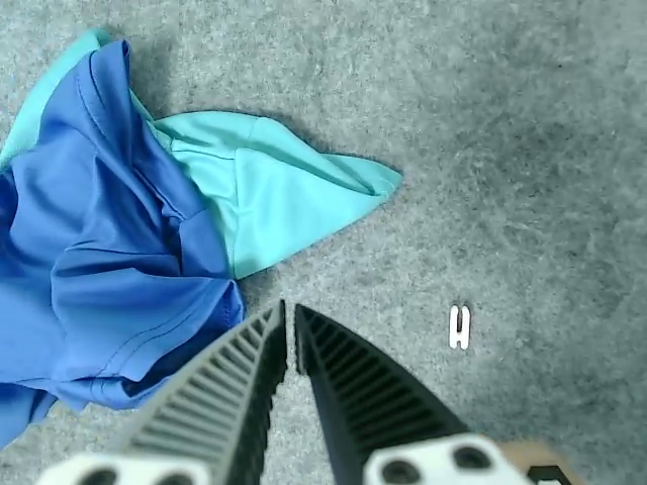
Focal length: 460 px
Question: How far back from the lens is the crumpled blue shirt at column 102, row 254, in inches? No need to be exact.
Answer: 9

Question: Work out how far the surface at column 115, row 18 is from the camera's viewpoint. Report lengths in inches. No need to be exact.
Answer: 11

Question: Please report the distance between the lens and the teal shirt at column 274, row 193. Report lengths in inches. No need to be exact.
Answer: 9

Question: distance from the surface at column 115, row 18 to the crumpled blue shirt at column 102, row 254, in inches? No need to be exact.
Answer: 6

Question: Give the depth of the surface at column 15, row 329 relative to the camera. Report lengths in inches. No need to be exact.
Answer: 9

Question: the depth at the surface at column 442, row 254, in inches? No need to be exact.
Answer: 10

Question: Say how much deeper the surface at column 13, row 25 sits than the surface at column 66, row 314. Report lengths in inches. No need to be exact.
Answer: 3

